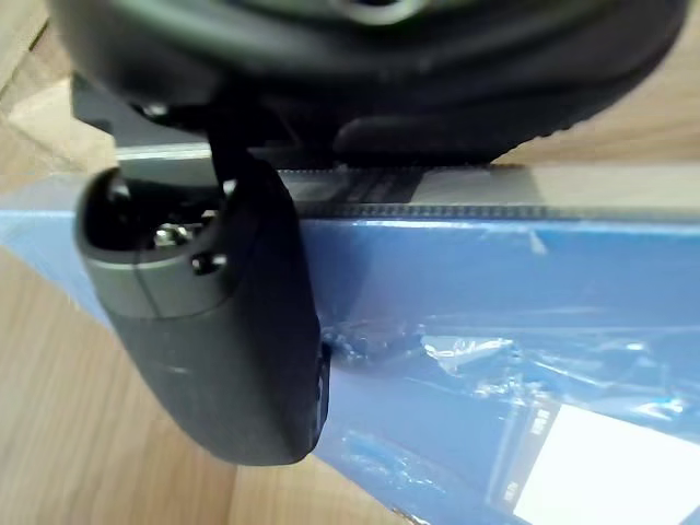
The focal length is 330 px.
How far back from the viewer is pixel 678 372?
6.7 centimetres

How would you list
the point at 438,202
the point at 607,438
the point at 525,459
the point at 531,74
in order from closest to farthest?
the point at 531,74, the point at 438,202, the point at 607,438, the point at 525,459

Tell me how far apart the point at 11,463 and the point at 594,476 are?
326mm

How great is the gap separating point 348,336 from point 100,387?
0.910 ft

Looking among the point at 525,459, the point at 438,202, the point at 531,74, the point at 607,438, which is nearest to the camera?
the point at 531,74

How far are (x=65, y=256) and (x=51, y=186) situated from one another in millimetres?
29

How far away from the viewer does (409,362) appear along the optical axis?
9.2cm

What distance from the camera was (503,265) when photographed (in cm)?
6.3

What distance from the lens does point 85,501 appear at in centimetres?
24.4

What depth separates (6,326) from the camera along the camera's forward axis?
213 millimetres

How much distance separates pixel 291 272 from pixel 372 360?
46 mm

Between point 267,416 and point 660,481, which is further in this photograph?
point 660,481

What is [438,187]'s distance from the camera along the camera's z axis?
0.225ft

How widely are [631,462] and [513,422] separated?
0.109 feet

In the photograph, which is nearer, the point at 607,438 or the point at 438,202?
the point at 438,202

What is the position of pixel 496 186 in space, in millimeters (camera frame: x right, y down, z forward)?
(27, -16, 65)

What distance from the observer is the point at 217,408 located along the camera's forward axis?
2.44 inches

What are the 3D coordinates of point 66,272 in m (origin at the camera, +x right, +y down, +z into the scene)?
(-0.097, 0.002, 0.109)

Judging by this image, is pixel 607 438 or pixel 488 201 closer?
pixel 488 201

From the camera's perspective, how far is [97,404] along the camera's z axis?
26.1 cm

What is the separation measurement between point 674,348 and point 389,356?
61 millimetres

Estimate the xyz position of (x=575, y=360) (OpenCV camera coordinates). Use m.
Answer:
(0.049, 0.021, 0.074)

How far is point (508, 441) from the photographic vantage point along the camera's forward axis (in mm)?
105
